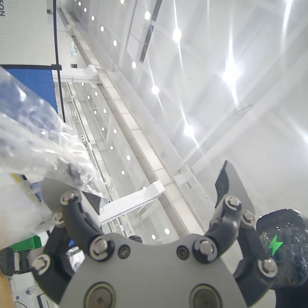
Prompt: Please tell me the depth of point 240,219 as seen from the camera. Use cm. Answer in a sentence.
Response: From the viewpoint of this photo, point 240,219 is 7.2cm away.

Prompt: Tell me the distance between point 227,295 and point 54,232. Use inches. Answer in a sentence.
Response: The direct distance between point 227,295 and point 54,232 works out to 3.5in.

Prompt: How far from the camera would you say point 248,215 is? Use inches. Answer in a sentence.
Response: Point 248,215 has a depth from the camera of 3.0in.

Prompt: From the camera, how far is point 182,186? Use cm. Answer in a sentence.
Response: Along the camera's viewing axis, point 182,186 is 433.3cm out.

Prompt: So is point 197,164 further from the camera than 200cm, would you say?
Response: yes

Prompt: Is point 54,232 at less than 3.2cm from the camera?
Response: no

